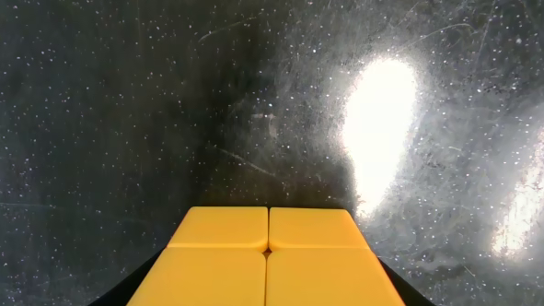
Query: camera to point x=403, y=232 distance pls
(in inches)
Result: Around 4 in.
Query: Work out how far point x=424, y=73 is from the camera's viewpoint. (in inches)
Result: Around 4 in.
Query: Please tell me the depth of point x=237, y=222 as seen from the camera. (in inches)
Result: Around 3 in.
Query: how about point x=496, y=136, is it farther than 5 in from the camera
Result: No.
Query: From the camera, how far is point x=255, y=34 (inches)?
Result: Around 4 in.
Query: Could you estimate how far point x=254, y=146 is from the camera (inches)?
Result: Around 4 in.
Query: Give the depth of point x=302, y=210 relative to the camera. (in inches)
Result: Around 4 in.
